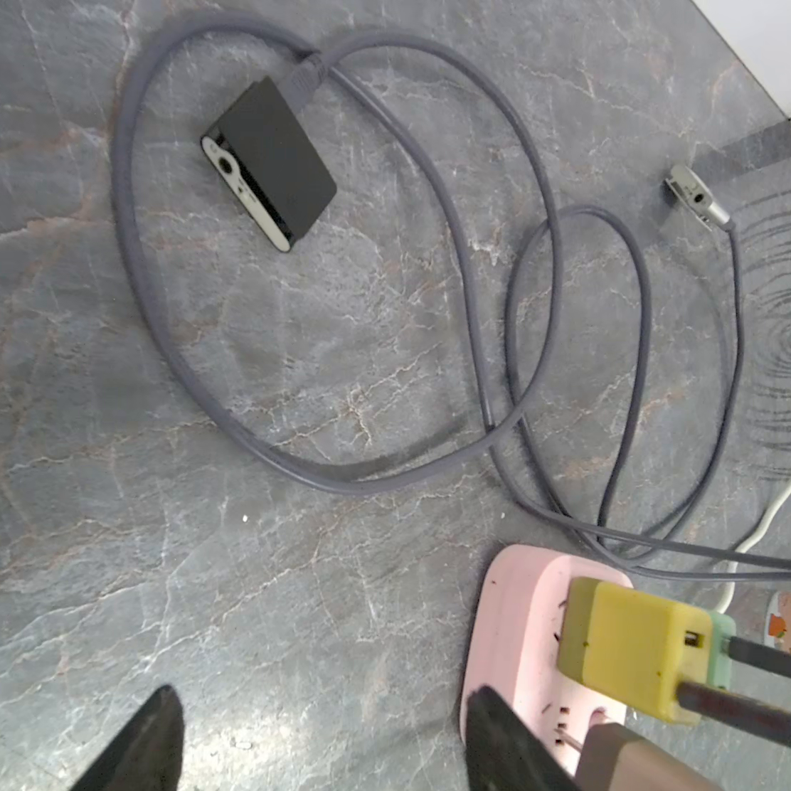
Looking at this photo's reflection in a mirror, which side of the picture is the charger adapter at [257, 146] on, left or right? right
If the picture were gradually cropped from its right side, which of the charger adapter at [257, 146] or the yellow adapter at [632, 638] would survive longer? the charger adapter
